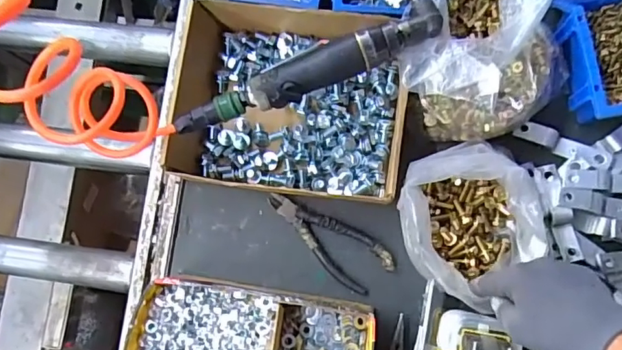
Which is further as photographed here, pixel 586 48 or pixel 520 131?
pixel 520 131

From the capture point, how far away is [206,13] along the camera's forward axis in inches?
22.48

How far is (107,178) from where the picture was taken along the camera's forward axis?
1048 millimetres

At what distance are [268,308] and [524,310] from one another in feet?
0.806

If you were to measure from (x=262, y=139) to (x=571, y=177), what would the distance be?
344 millimetres

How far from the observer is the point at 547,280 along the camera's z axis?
42.5 cm

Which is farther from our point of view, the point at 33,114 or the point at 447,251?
the point at 447,251

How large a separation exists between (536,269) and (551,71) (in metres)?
0.215

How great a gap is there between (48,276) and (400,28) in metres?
0.512

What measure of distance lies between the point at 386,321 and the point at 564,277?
8.09 inches

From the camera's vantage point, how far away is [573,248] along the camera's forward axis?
1.759 ft

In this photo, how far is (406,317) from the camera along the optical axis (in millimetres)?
555

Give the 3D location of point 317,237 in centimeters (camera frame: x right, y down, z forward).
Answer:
(0.7, 7.2, 57.5)

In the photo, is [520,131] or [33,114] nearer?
[33,114]

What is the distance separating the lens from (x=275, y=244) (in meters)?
0.583

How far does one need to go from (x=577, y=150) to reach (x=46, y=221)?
2.662 feet

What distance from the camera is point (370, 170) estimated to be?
1.876ft

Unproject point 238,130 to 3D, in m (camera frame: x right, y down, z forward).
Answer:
(-0.085, -0.051, 0.595)

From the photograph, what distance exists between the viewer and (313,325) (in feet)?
1.788

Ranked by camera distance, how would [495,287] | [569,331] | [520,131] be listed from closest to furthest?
[569,331]
[495,287]
[520,131]

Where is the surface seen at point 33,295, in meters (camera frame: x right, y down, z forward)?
(-0.468, 0.203, 0.848)

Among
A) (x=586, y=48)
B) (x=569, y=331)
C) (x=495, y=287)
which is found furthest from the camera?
(x=586, y=48)

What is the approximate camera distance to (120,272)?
61.9cm
